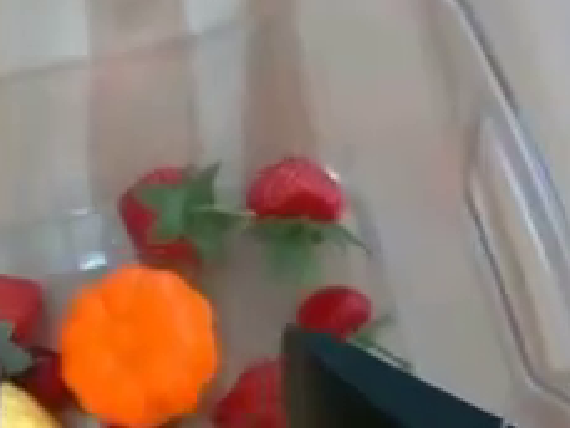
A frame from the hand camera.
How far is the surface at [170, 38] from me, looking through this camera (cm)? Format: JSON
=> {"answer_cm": 33.6}
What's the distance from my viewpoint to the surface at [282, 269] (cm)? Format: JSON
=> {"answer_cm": 27.6}
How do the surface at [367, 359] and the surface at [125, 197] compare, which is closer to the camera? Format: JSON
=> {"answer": "surface at [367, 359]"}
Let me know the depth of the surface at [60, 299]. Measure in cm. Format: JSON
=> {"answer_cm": 29.0}
